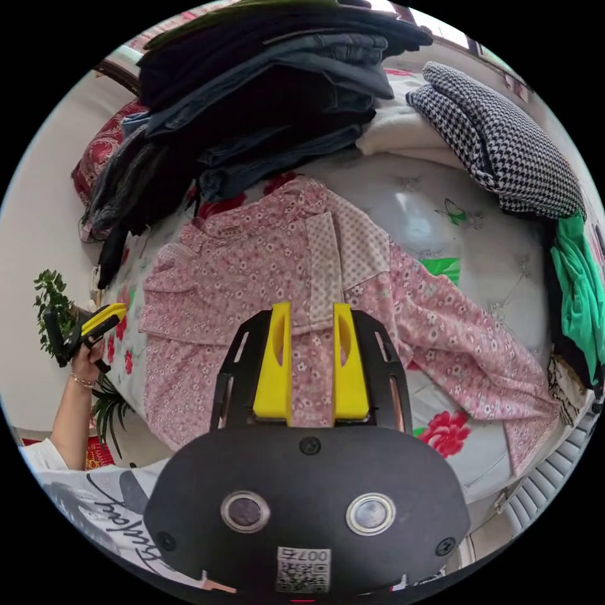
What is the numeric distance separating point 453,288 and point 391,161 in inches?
11.48

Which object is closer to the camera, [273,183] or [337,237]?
[337,237]

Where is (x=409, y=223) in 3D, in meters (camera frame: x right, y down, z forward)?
(0.168, -0.134, 0.232)

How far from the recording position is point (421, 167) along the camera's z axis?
237mm

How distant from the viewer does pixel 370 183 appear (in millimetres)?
264

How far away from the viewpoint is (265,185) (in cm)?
33.9

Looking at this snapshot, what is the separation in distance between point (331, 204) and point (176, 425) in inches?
22.35

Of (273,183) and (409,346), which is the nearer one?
(409,346)

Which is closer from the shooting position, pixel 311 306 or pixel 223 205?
pixel 311 306

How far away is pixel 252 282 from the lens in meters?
0.294

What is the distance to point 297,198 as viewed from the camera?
0.271 m

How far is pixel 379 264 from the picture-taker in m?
0.211

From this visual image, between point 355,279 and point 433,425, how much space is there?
9.30 inches

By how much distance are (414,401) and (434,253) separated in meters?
0.212

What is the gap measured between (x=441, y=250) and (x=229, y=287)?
363 mm

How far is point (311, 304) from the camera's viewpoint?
0.797 ft

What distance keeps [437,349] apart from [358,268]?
0.497 feet

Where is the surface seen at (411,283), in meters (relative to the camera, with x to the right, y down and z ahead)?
(0.142, -0.033, 0.207)

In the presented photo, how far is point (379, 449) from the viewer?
0.134ft

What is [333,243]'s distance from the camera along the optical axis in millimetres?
239

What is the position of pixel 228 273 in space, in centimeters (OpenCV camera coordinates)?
(-14.3, -6.7, 31.6)
